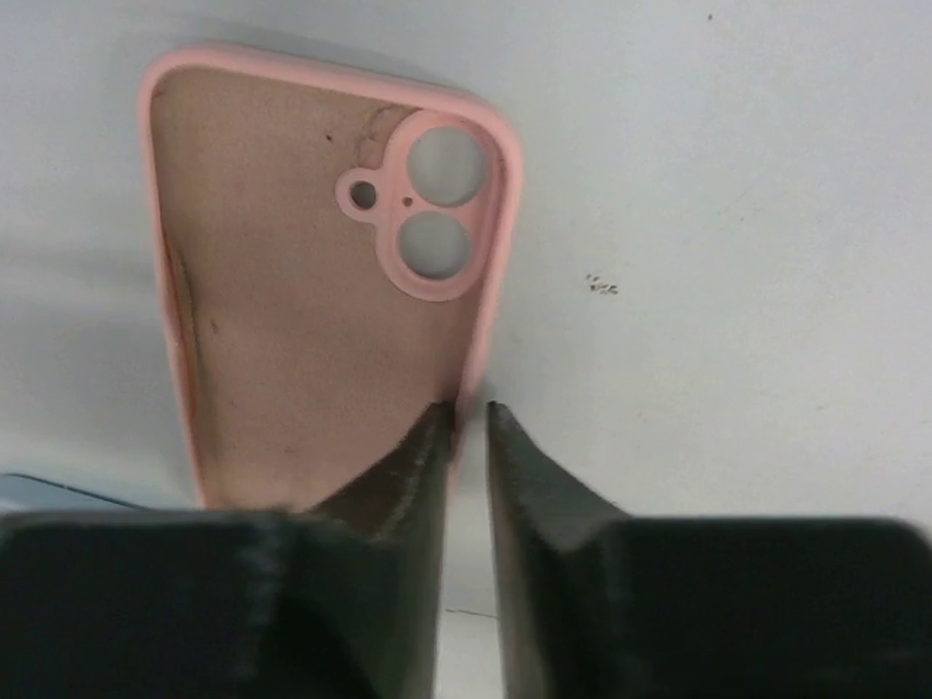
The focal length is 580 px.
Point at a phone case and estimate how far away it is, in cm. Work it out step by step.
Location: (312, 348)
Endpoints: (160, 288), (509, 247)
Apparent size = √((509 − 160)² + (288 − 247)²) = 351 px
Real size ≈ 8.5 cm
Distance from the camera = focal length × real size ÷ apparent size = 580 × 8.5 ÷ 351 = 14.0 cm
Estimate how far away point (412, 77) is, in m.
0.12
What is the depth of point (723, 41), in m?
0.11
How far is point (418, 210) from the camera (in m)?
0.13
